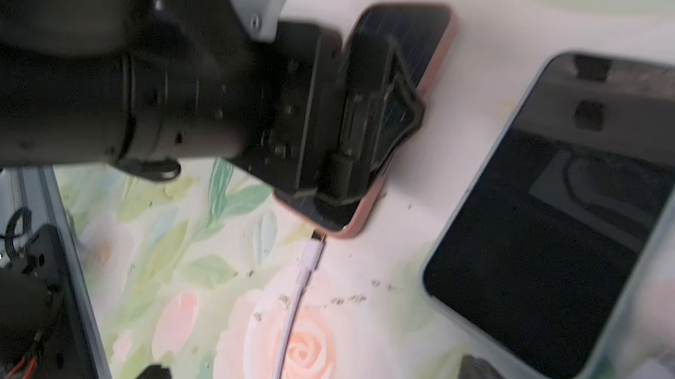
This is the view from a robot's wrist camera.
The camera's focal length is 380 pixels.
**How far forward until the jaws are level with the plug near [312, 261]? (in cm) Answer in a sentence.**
In the pointing direction, the distance still to close between the jaws and the plug near [312, 261] is 11.7 centimeters.

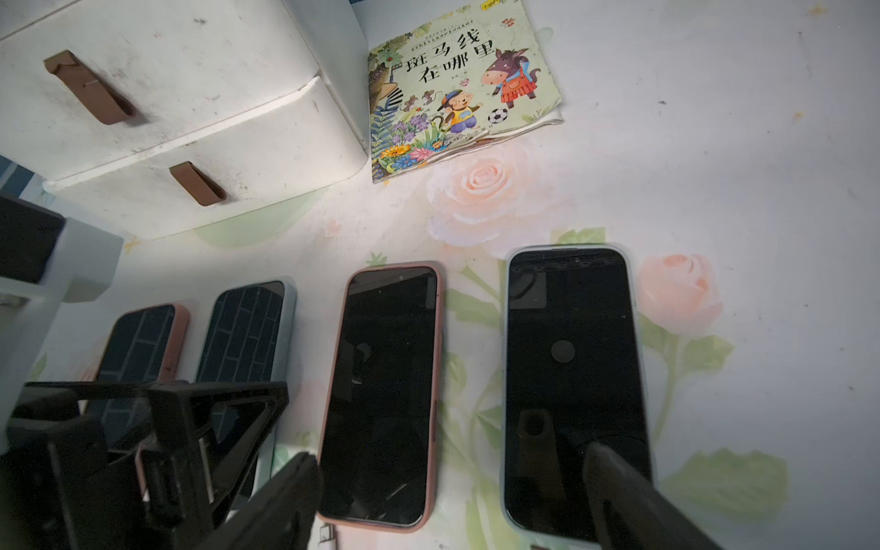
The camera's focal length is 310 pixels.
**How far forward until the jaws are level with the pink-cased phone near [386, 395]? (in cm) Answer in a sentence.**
In the pointing direction, the distance still to close between the jaws and the pink-cased phone near [386, 395] is 8.5 centimeters.

